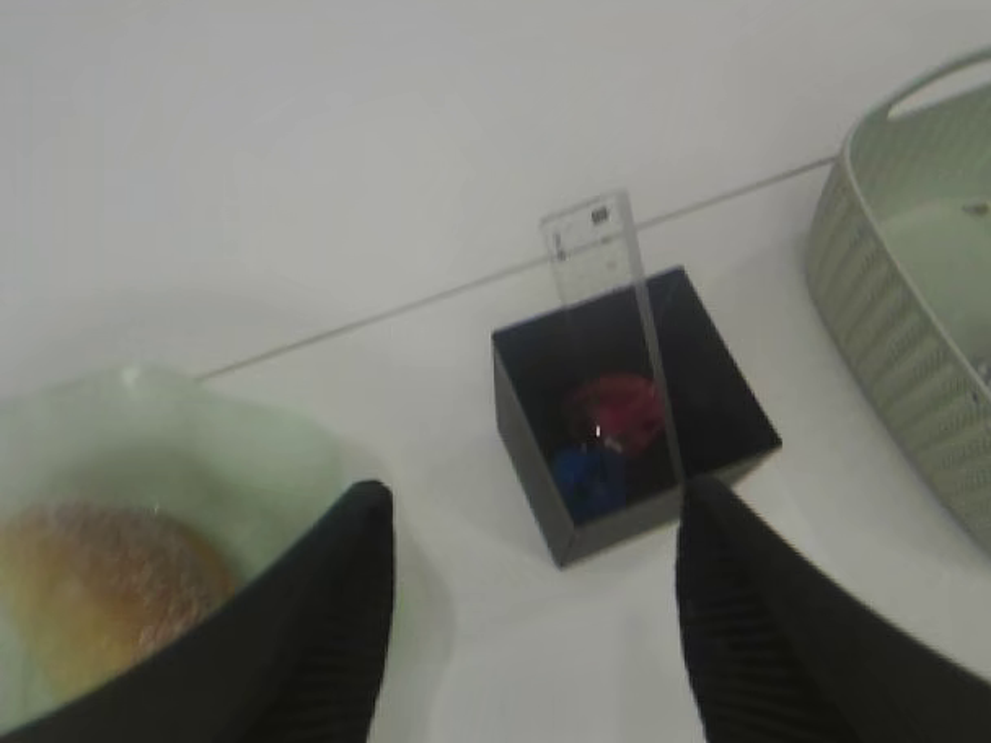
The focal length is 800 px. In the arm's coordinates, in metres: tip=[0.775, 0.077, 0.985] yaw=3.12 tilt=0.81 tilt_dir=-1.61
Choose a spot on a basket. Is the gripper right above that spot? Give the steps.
Basket: at (924, 246)
Going straight down, the gripper lands at: (517, 645)
Offset right in the picture ≈ 0.200 m
Offset up in the picture ≈ 0.187 m
Picture right, in the arm's axes = (cos(yaw), sin(yaw)) = (cos(3.12), sin(3.12)) = (-1.000, 0.022)
Picture up, in the arm's axes = (-sin(yaw), cos(yaw)) = (-0.022, -1.000)
Move = offset right × picture right + offset up × picture up = 0.200 × (-1.000, 0.022) + 0.187 × (-0.022, -1.000) = (-0.204, -0.183) m
New position = tip + move = (0.775, 0.077) + (-0.204, -0.183) = (0.571, -0.106) m
Length of the move = √((-0.204)² + (-0.183)²) = 0.274 m
Lined up (within 0.02 m)? 0.274 ≥ 0.02, so no
